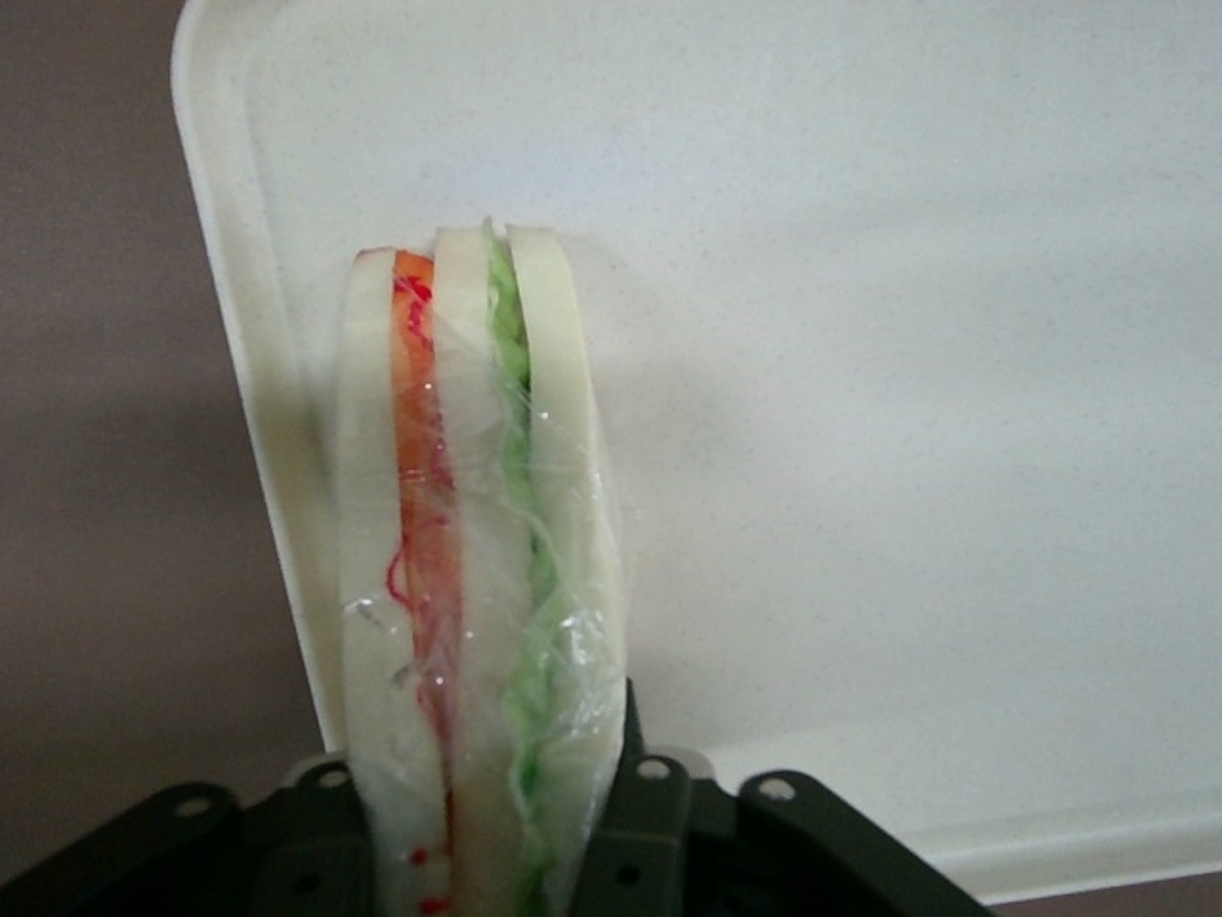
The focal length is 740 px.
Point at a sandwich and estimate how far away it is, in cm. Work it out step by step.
Pixel: (466, 533)
Edge pixels: (340, 574), (621, 566)
Size in the image = sqrt((621 - 340)^2 + (574 - 566)^2) = 281 px
Physical size ≈ 4.6 cm
Depth = focal length * physical size / size in the image = 740 * 4.6 / 281 = 12.1 cm
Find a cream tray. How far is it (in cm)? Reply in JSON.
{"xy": [860, 383], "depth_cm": 18.7}
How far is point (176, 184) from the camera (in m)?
0.169
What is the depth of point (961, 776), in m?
0.216
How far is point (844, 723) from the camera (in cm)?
20.9
